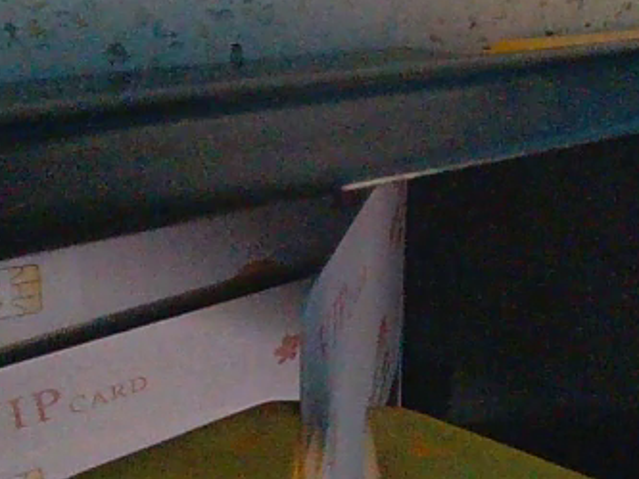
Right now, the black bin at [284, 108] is 52 mm from the gripper tips.
